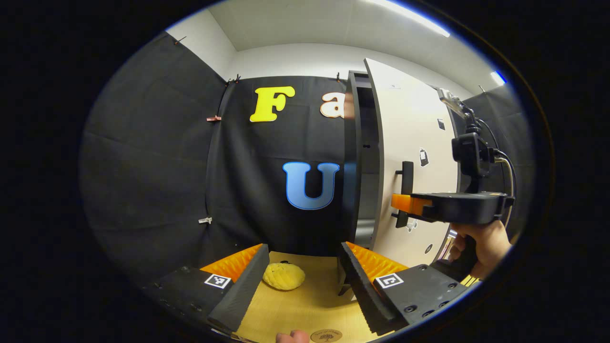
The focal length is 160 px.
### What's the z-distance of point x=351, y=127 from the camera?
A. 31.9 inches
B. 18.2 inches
B. 18.2 inches

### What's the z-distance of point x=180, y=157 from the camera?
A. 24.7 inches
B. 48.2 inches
A. 24.7 inches

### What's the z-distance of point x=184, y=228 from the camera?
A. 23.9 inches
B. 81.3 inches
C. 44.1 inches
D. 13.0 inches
A. 23.9 inches

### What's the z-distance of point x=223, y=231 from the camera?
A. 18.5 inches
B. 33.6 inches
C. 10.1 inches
B. 33.6 inches

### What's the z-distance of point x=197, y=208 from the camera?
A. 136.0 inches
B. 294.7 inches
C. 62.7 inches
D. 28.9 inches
D. 28.9 inches

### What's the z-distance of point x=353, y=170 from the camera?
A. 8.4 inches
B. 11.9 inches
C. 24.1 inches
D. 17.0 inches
D. 17.0 inches

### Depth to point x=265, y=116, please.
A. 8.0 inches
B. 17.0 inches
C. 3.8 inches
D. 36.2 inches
D. 36.2 inches

